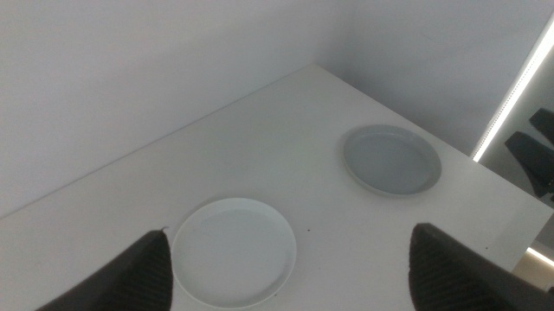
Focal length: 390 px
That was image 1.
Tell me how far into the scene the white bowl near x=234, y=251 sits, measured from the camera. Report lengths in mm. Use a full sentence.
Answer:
The depth of the white bowl near x=234, y=251 is 610 mm.
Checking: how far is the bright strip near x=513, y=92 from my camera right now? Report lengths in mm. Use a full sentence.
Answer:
The z-distance from the camera to the bright strip near x=513, y=92 is 810 mm.
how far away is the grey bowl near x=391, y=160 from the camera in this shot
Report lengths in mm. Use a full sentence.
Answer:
The grey bowl near x=391, y=160 sits 753 mm from the camera.
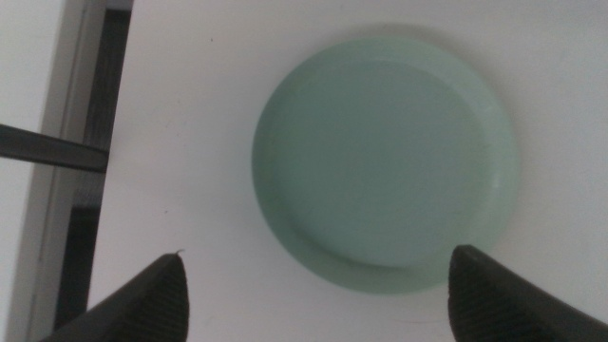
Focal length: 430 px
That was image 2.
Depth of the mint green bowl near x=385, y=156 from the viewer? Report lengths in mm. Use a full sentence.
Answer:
From the lens, the mint green bowl near x=385, y=156 is about 316 mm away.
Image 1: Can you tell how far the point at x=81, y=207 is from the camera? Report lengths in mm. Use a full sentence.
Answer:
The picture puts the point at x=81, y=207 at a depth of 665 mm.
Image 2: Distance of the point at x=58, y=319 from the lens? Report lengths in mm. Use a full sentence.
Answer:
The range from the camera to the point at x=58, y=319 is 334 mm.
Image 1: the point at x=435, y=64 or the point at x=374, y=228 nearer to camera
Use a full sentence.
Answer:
Between the point at x=435, y=64 and the point at x=374, y=228, the one that comes first in depth is the point at x=374, y=228.
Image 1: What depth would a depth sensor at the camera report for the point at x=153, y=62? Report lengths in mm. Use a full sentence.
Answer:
The distance from the camera to the point at x=153, y=62 comes out to 664 mm.
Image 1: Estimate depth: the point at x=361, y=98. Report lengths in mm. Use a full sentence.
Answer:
Along the camera's viewing axis, the point at x=361, y=98 is 879 mm out.
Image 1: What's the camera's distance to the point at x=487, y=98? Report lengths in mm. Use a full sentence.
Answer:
Measured from the camera, the point at x=487, y=98 is 839 mm away.
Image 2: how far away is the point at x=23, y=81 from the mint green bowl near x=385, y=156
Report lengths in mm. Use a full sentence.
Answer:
In the real scene, the mint green bowl near x=385, y=156 and the point at x=23, y=81 are separated by 284 mm, point to point.
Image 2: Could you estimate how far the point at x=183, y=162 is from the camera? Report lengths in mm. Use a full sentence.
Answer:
The camera is separated from the point at x=183, y=162 by 322 mm.
